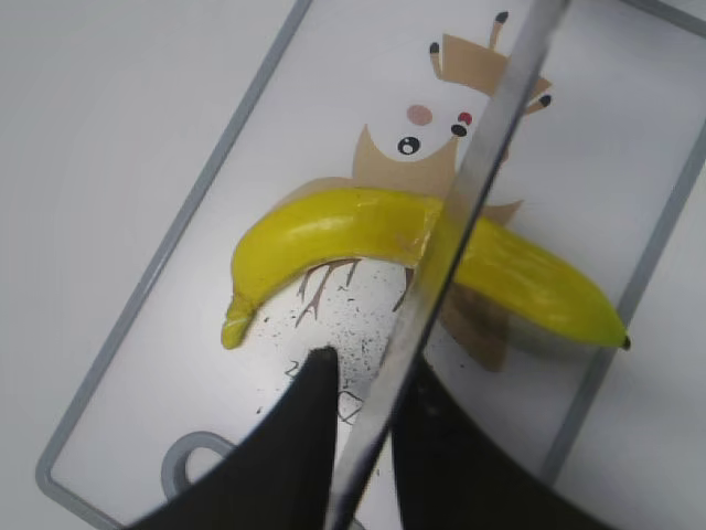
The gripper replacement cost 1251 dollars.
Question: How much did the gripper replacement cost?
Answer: 1251 dollars.

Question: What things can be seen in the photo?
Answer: A yellow banana, a white board with a grey border and a cartoon animal print, and a long grey bar with dark gripper parts in front of the camera.

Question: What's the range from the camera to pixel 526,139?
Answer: 27.6cm

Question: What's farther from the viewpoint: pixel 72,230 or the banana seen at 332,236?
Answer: pixel 72,230

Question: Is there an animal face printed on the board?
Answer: Yes, a cartoon animal face is printed on it.

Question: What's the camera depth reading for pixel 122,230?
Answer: 28.8cm

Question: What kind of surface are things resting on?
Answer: They are on a white board with a grey edge and a cartoon print, which lies on a pale surface.

